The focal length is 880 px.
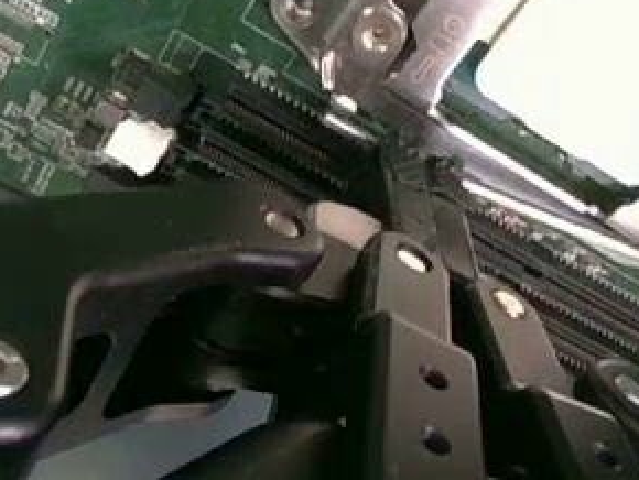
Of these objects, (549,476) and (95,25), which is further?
(95,25)

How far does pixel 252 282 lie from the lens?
0.345ft

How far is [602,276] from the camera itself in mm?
173

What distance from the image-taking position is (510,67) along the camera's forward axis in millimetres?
140

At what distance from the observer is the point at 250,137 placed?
0.512 feet

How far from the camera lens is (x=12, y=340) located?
0.074 metres

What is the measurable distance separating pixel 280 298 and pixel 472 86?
6.0 centimetres

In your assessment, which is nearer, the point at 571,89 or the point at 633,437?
the point at 633,437

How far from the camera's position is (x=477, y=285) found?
0.126 meters

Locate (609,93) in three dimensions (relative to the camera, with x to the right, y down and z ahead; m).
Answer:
(0.047, -0.024, 0.141)

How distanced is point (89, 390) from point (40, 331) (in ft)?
0.061

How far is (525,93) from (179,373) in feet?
0.243

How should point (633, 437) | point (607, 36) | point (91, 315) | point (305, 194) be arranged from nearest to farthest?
point (91, 315) < point (633, 437) < point (607, 36) < point (305, 194)

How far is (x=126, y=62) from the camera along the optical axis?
0.491 feet

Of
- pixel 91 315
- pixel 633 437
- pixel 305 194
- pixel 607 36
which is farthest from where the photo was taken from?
pixel 305 194

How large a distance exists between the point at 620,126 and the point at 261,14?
6.3 centimetres

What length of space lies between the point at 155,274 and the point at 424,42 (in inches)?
2.67

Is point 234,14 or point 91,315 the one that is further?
point 234,14

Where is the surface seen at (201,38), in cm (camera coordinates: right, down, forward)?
(-2.0, -3.4, 15.0)

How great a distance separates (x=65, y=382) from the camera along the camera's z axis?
0.073 m

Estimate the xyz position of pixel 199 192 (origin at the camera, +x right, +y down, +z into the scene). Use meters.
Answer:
(-0.015, -0.006, 0.108)

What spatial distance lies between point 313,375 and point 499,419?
23 mm

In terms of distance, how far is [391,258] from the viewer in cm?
11.7
